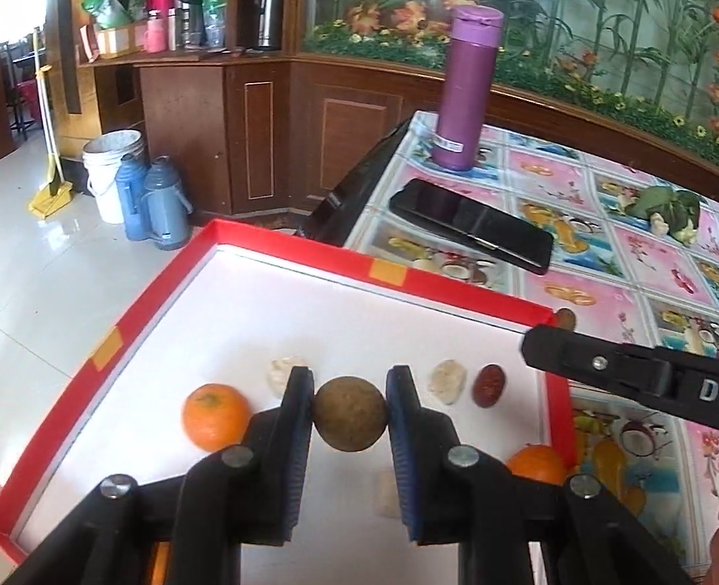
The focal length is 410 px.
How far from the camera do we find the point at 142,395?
19.8 cm

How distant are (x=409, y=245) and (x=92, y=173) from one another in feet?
5.653

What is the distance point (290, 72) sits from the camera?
4.263 ft

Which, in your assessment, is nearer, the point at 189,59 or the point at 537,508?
the point at 537,508

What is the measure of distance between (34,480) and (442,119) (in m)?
0.551

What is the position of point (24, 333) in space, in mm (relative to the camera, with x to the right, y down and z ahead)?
(-1217, 167, 1101)

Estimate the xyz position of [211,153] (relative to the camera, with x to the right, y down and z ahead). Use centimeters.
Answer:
(-56.9, -53.1, 142.7)

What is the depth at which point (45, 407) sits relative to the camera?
3.036 ft

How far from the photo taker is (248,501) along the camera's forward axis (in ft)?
0.235

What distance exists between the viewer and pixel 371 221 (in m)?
0.376

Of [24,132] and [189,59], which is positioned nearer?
[189,59]

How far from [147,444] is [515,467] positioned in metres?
0.189

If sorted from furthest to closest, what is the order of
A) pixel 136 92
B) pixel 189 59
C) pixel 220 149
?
pixel 136 92
pixel 220 149
pixel 189 59

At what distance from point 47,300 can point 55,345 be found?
26.8cm

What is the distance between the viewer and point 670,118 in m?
1.068

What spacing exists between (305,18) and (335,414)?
59.64 inches

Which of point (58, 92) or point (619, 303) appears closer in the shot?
point (619, 303)

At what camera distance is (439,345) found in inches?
10.54

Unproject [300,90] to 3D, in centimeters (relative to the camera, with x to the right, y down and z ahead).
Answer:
(-21.3, -73.5, 133.4)

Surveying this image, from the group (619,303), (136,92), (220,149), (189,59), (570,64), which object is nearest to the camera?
(619,303)

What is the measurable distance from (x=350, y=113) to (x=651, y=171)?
112.0cm

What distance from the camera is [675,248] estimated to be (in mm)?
445

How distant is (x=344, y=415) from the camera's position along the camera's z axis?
11.0 centimetres
